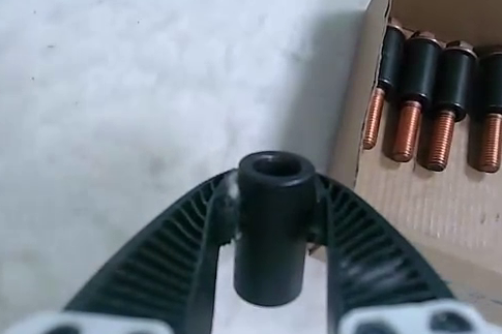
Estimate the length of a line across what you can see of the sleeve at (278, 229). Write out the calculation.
Physical size ~ 2.0 cm
Opposite edges: (237, 228), (309, 230)
Size in the image = sqrt((309 - 237)**2 + (230 - 228)**2) = 72 px
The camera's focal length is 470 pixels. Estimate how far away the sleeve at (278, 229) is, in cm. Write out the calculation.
Distance from the camera = focal length * physical size / size in the image = 470 * 2.0 / 72 = 13.1 cm
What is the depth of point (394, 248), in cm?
9.8
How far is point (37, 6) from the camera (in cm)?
21.9
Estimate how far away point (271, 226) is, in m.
0.124
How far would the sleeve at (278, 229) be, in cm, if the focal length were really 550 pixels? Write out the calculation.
Distance from the camera = focal length * physical size / size in the image = 550 * 2.0 / 72 = 15.3 cm
